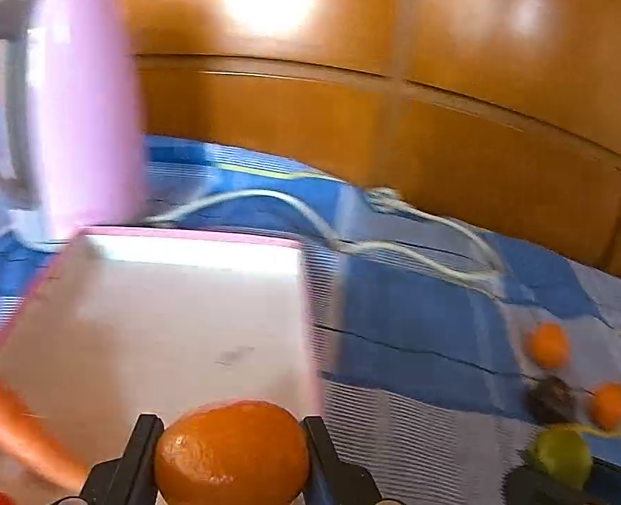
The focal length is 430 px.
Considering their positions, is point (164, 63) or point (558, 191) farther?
point (558, 191)

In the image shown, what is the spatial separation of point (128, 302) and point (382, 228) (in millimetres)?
280

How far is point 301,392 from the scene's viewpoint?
24.2cm

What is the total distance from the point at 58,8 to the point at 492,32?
0.445 meters

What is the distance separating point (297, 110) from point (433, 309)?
0.934 ft

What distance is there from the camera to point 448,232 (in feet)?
1.555

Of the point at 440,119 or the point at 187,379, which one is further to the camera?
the point at 440,119

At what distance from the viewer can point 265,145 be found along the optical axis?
517mm

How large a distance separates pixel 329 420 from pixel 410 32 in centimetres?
42.3

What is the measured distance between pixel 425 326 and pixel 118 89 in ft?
1.030

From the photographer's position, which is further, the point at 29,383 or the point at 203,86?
the point at 203,86

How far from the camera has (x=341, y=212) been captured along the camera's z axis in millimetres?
467

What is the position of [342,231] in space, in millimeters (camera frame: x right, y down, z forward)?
(33, -21, 441)

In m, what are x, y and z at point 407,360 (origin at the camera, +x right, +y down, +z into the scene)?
(0.070, 0.074, 0.294)

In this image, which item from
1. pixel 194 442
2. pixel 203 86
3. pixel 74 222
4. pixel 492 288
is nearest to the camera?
pixel 194 442

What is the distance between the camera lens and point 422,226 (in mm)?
474

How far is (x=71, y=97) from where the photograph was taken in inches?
11.21

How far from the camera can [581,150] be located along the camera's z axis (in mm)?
484

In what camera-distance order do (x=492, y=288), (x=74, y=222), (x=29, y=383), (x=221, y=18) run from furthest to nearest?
(x=221, y=18), (x=492, y=288), (x=74, y=222), (x=29, y=383)

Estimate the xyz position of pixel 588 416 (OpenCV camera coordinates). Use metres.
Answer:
(0.231, 0.117, 0.277)

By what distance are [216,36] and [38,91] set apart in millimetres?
250

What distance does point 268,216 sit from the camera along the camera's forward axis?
0.444 meters

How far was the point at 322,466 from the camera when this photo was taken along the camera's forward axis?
0.089 meters
